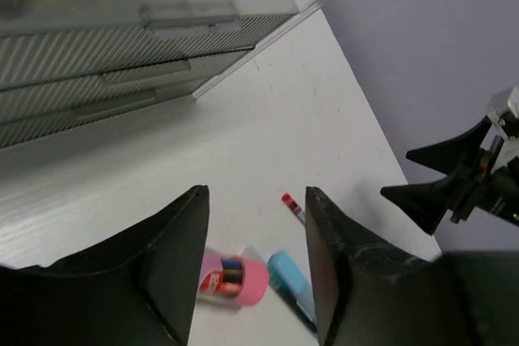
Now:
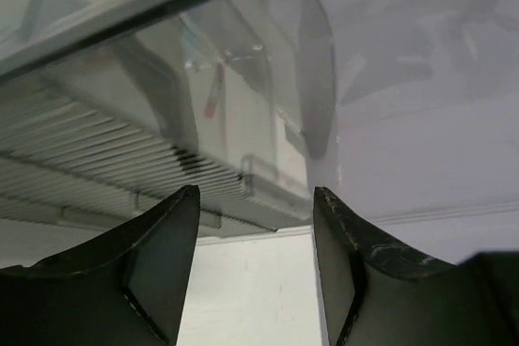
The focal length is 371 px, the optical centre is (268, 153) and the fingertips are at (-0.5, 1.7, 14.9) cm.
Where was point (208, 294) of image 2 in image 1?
[235, 124]
